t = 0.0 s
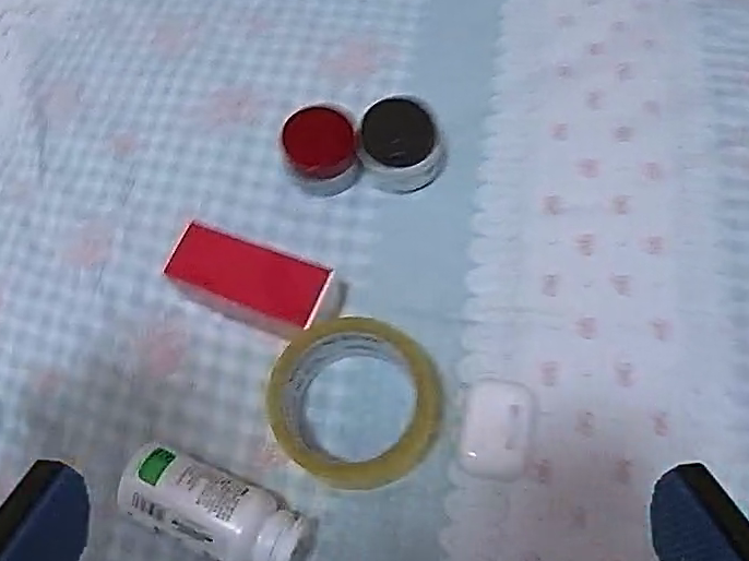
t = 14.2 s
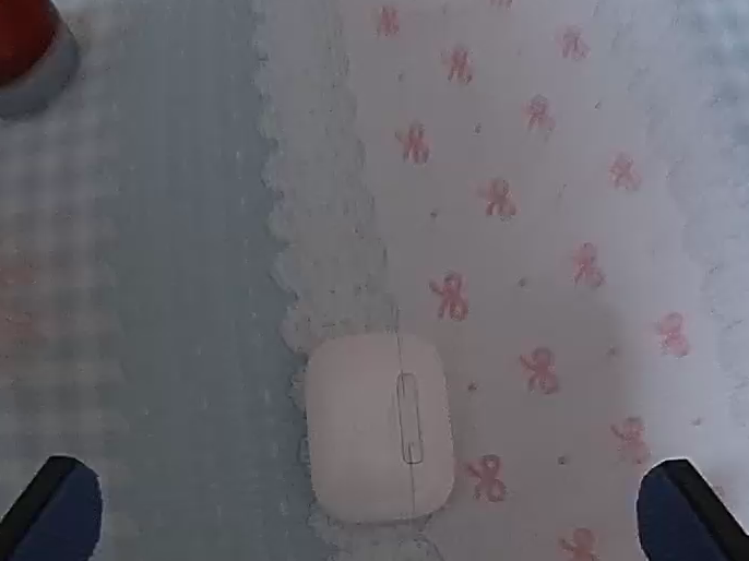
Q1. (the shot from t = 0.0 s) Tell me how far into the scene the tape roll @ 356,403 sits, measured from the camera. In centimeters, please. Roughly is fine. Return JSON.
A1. {"result_cm": 40}

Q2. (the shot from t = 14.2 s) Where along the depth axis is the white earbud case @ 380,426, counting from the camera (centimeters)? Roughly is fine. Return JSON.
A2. {"result_cm": 20}

